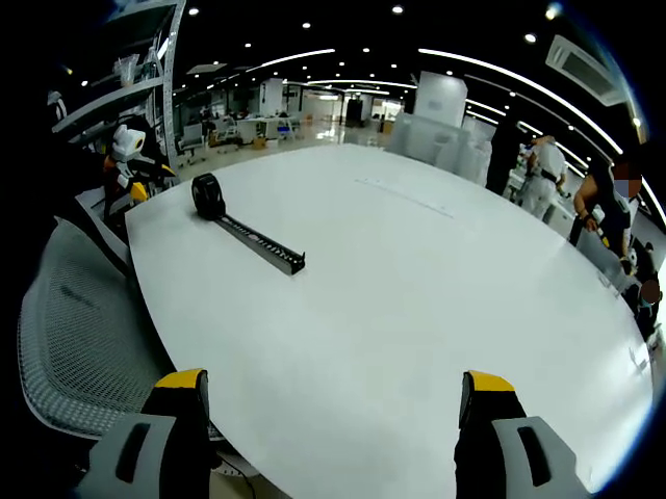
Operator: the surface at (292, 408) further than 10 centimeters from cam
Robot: yes
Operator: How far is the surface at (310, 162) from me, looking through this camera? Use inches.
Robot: 26 inches or so.
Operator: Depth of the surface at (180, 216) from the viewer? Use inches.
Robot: Its depth is about 15 inches.
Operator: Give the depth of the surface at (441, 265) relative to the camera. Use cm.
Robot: The camera is 32 centimeters from the surface at (441, 265).
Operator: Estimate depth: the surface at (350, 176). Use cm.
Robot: Maybe 58 centimeters.
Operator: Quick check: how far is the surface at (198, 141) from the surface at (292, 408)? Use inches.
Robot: About 192 inches, straight-line.
